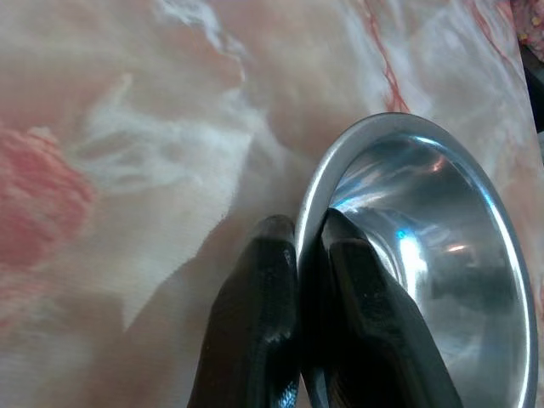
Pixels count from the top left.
Of point (x=221, y=218) and the steel bowl at pixel (x=434, y=254), nearest the camera position is point (x=221, y=218).
The depth of point (x=139, y=85) is 5.1in.
The depth of point (x=63, y=186) is 4.1in.
Point (x=118, y=388) has a depth from the camera of 3.7in.
The straight-line distance between the steel bowl at pixel (x=434, y=254) and point (x=399, y=155) is 2.2in.
Point (x=430, y=146) is at a depth of 5.2in.
From point (x=221, y=218) to point (x=455, y=303) it is 4.4in.
The depth of point (x=455, y=303) is 6.1in.
